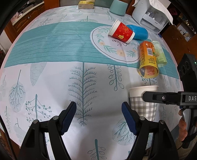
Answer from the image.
<question>Who's farther from the camera here, the spot at (123, 137) or the spot at (84, 31)?
A: the spot at (84, 31)
B: the spot at (123, 137)</question>
<answer>A</answer>
<question>The table located at (49, 73) to the spot at (102, 128), how far?
A: 47.6 inches
B: 7.0 inches
C: 13.2 inches
D: 25.1 inches</question>
<answer>B</answer>
<question>What's the distance to the table located at (49, 73) from the camera position?
A: 6.2 inches
B: 13.0 inches</question>
<answer>A</answer>
<question>From the camera's point of view, is the spot at (102, 128) more than 8 inches away?
A: Yes
B: No</question>
<answer>B</answer>
<question>how far away is the spot at (84, 31) from the spot at (96, 77)
A: 25.8 inches
B: 7.4 inches
C: 4.0 inches
D: 13.8 inches</question>
<answer>B</answer>
<question>Estimate, in the real 3D scene, the distance from the spot at (50, 38) to the spot at (82, 76).
A: 5.2 inches
B: 7.6 inches</question>
<answer>B</answer>
<question>What's the length of the vector from the spot at (123, 137) to the spot at (53, 80)?
A: 8.6 inches
B: 4.8 inches</question>
<answer>A</answer>
<question>Quick one: depth of the spot at (50, 38)?
A: 3.7 inches
B: 10.6 inches
C: 5.3 inches
D: 7.5 inches</question>
<answer>D</answer>
